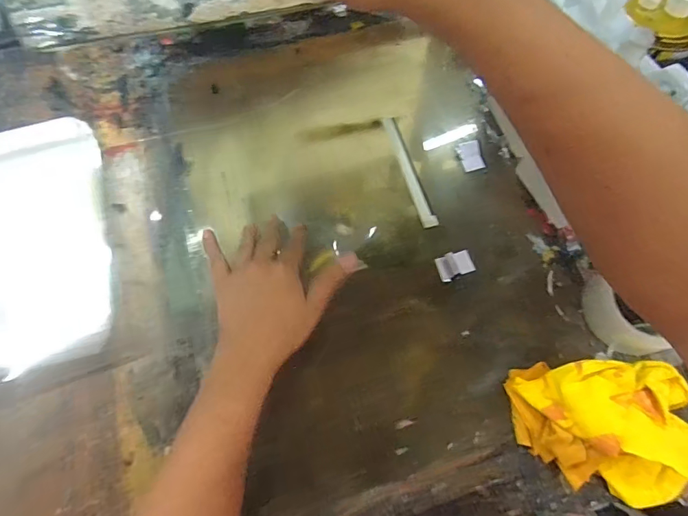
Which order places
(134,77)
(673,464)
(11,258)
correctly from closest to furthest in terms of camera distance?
(673,464), (11,258), (134,77)

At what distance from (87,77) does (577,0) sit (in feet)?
2.01

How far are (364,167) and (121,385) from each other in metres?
0.36

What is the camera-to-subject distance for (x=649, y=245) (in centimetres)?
22.1

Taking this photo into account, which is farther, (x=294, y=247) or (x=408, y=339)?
(x=408, y=339)

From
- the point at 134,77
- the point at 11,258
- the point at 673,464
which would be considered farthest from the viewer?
the point at 134,77

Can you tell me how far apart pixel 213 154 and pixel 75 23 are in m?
0.35

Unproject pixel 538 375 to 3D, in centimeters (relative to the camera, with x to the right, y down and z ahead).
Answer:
(19.9, 11.9, 44.8)

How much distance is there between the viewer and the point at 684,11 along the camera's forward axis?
0.42m

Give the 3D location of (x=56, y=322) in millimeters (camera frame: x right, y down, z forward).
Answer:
(-304, 67, 497)

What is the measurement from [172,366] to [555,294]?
424 mm

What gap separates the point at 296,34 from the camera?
0.64 meters

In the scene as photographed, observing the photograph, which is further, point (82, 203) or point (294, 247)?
point (82, 203)

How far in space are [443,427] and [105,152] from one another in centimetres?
54.0

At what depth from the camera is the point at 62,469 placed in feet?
1.46

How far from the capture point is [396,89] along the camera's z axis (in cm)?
58.9

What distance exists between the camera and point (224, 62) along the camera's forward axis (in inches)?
24.52

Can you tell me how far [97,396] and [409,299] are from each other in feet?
1.17

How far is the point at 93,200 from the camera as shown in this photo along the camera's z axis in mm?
538

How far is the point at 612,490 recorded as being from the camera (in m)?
0.42

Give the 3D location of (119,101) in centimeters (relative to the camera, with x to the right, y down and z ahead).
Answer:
(-29.9, -21.1, 60.4)

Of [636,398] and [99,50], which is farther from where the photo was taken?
[99,50]

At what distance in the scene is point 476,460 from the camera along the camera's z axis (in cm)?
44.4
